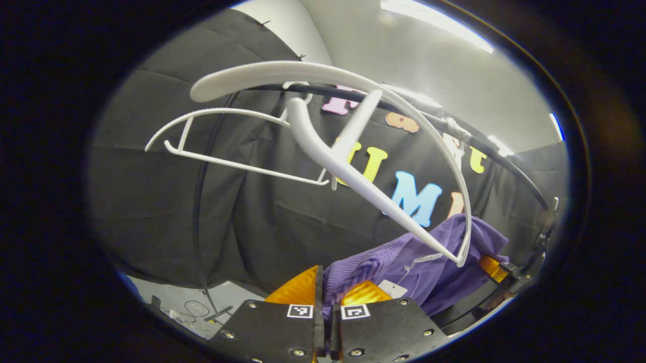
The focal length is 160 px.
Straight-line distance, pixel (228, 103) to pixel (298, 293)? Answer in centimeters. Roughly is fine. About 46 centimetres.
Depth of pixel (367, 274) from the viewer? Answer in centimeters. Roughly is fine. About 10 centimetres.
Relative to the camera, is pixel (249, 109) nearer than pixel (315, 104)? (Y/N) Y.
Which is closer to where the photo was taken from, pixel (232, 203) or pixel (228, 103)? Pixel (228, 103).
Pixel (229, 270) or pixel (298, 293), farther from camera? Pixel (229, 270).
